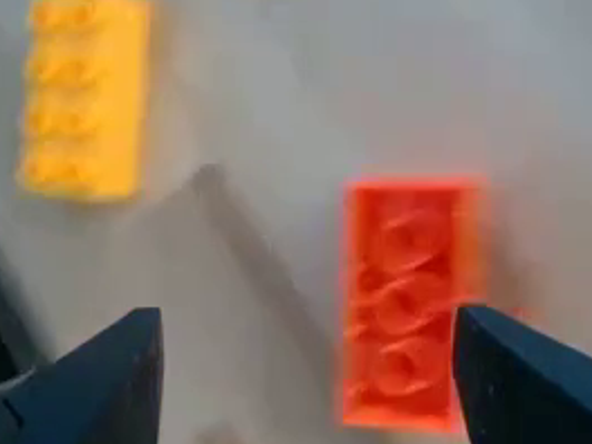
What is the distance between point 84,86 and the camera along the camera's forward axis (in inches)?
8.56

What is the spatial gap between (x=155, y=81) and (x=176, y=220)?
0.148 ft

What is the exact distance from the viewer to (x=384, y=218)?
188mm

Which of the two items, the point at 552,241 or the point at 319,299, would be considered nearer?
the point at 552,241

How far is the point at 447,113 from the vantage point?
0.657 feet

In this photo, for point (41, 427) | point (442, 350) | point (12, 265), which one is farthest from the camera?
point (12, 265)

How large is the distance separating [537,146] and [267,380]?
103 millimetres

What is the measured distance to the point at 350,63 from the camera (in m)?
0.208

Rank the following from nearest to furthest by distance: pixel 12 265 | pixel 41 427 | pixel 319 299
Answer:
pixel 41 427 → pixel 319 299 → pixel 12 265

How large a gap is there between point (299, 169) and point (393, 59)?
1.62 inches

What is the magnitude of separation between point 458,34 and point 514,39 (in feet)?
0.048

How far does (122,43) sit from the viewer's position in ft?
0.723

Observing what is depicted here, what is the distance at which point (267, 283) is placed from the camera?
0.221 m

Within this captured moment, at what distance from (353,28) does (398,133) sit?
33 mm

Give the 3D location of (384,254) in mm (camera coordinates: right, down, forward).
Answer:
(22, 8, 187)

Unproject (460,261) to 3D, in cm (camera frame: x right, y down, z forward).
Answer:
(4.0, 1.0, 18.2)

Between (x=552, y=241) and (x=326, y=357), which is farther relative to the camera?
(x=326, y=357)

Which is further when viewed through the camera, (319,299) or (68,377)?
(319,299)

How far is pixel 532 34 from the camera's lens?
0.192 meters

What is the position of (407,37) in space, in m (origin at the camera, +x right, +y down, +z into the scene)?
(0.030, -0.051, 0.203)

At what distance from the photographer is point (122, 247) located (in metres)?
0.238

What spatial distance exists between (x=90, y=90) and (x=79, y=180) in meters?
0.028

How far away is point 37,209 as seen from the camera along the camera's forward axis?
0.820ft
